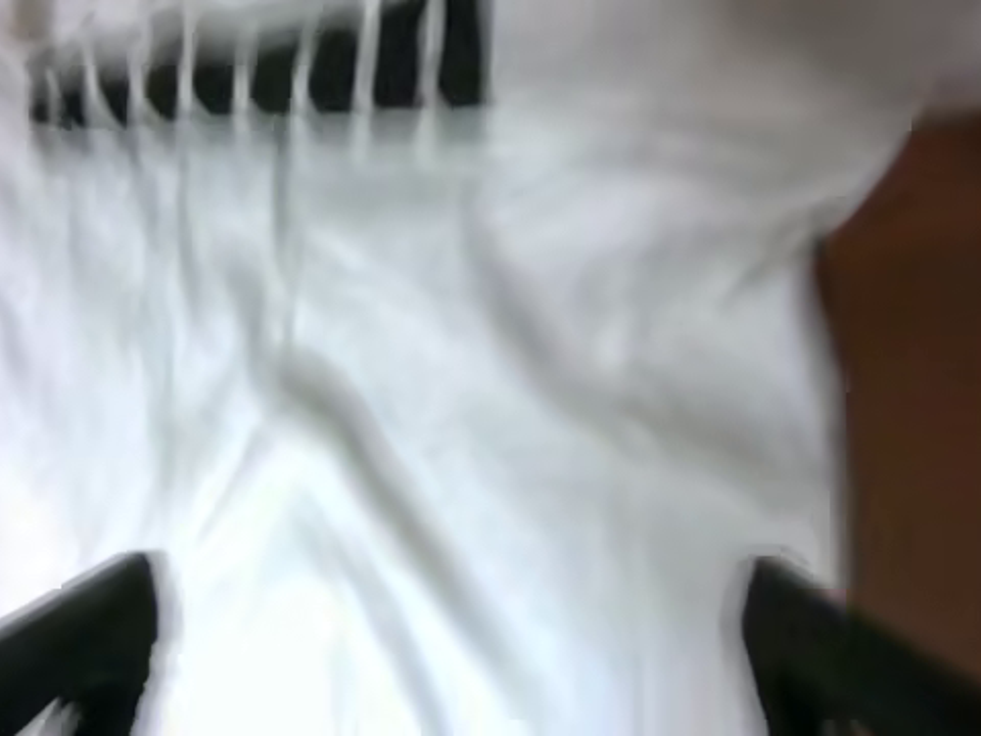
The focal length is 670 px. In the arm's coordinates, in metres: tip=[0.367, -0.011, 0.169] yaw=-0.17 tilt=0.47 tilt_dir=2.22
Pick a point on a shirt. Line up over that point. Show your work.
Shirt: pixel (413, 409)
Where the gripper would land: (609, 408)
Error right in the picture ≈ -0.084 m
Error up in the picture ≈ -0.006 m
Picture right, in the arm's axes = (cos(yaw), sin(yaw)) = (cos(-0.17), sin(-0.17)) = (0.986, -0.169)
Picture up, in the arm's axes = (-sin(yaw), cos(yaw)) = (0.169, 0.986)
Move = error right × picture right + error up × picture up = -0.084 × (0.986, -0.169) + (-0.006) × (0.169, 0.986) = (-0.084, 0.008) m
Goal = tip + move = (0.367, -0.011) + (-0.084, 0.008) = (0.283, -0.003) m
Length of the move = √((-0.084)² + 0.008²) = 0.084 m
Already lined up (within 0.02 m)? 0.084 ≥ 0.02, so no
